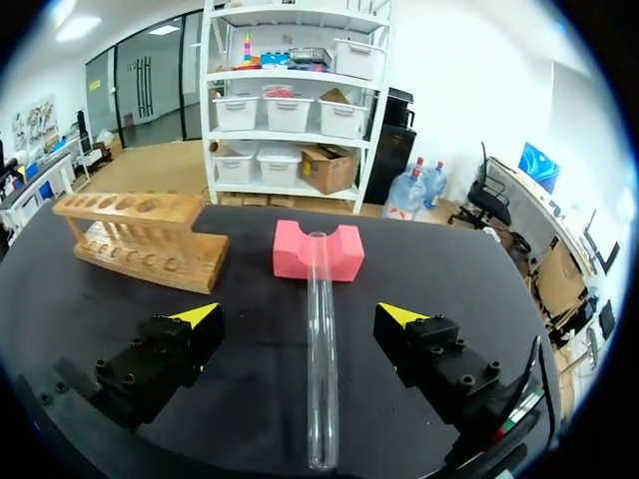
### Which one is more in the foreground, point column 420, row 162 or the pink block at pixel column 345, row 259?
The pink block at pixel column 345, row 259

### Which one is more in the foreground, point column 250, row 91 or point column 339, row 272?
Point column 339, row 272

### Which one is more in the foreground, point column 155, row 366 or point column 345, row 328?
Point column 155, row 366

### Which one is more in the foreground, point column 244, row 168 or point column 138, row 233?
Point column 138, row 233

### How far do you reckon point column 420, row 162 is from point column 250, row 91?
61.1 inches

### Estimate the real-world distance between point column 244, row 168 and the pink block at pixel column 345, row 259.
54.2 inches

